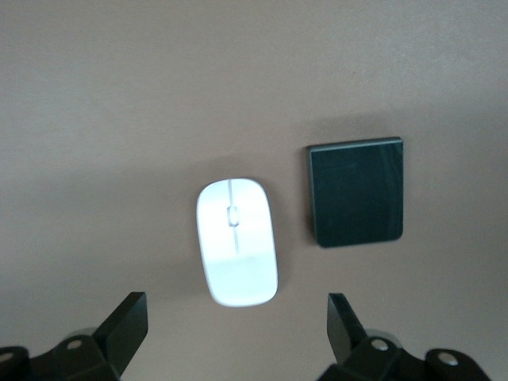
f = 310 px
Question: If a robot wrongly reported which side of the white oval mouse near column 236, row 251 the small black phone near column 357, row 193 is on, what did it report, right or left?
Answer: left

Question: As a shutter curtain closes across the frame starting from the left, which is hidden last, the small black phone near column 357, row 193 or the white oval mouse near column 236, row 251?
Answer: the small black phone

